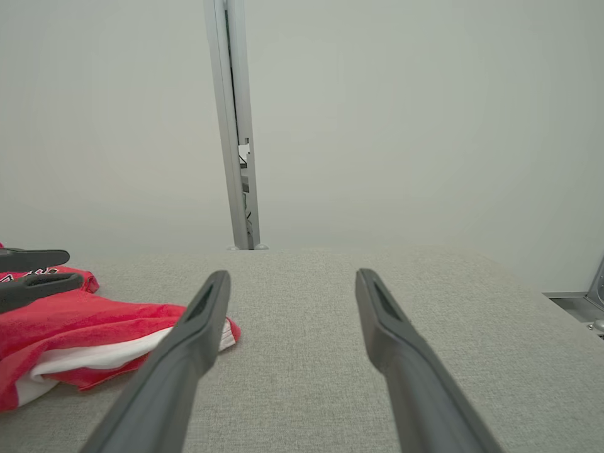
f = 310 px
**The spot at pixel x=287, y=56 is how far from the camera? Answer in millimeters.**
619 mm

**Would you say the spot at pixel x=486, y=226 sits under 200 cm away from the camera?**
yep

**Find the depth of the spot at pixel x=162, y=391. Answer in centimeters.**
6.1 cm

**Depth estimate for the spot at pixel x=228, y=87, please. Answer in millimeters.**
635 mm

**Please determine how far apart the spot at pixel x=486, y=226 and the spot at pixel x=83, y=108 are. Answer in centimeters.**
94.8 cm

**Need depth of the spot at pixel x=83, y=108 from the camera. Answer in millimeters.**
620 mm

